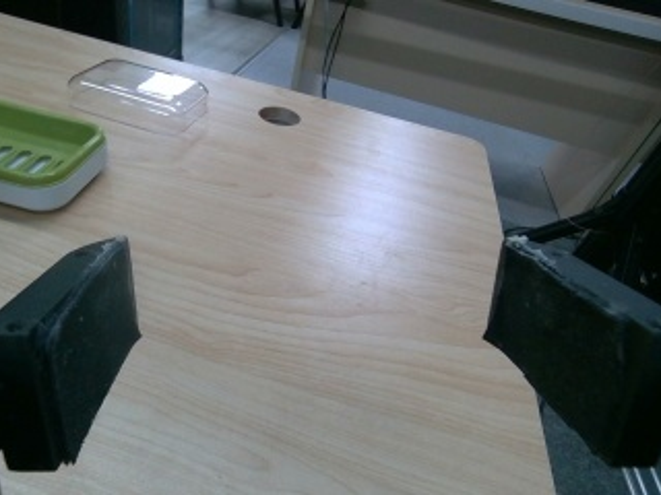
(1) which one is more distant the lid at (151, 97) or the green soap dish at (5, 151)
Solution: lid
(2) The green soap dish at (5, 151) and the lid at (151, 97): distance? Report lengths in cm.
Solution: 14.2
